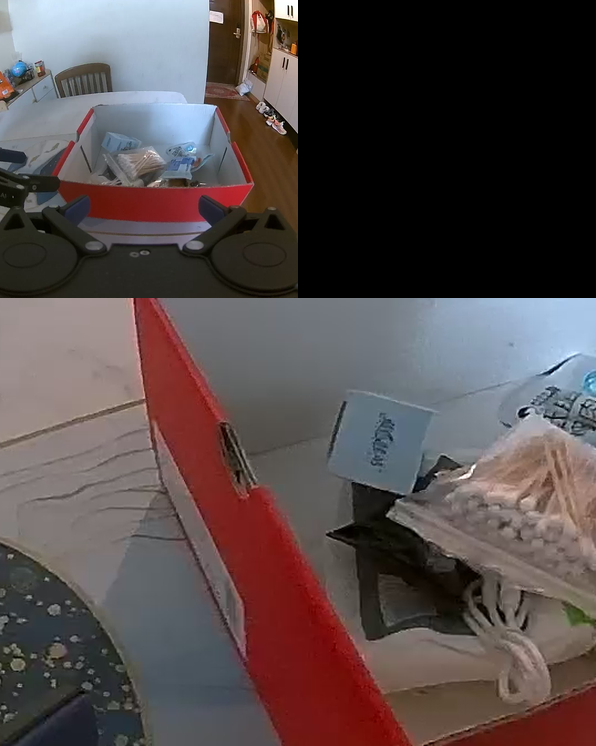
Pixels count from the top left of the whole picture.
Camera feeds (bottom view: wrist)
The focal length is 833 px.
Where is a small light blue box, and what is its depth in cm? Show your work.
Location: (382, 442)
Edge pixels: (333, 430), (423, 454)
Span in pixels = √((423 − 333)² + (454 − 430)²) = 93 px
Physical span ≈ 3.2 cm
Depth = focal length × physical span ÷ span in pixels = 833 × 3.2 ÷ 93 = 28.7 cm
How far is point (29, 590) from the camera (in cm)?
34.4
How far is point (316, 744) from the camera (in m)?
0.258
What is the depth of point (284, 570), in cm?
22.8
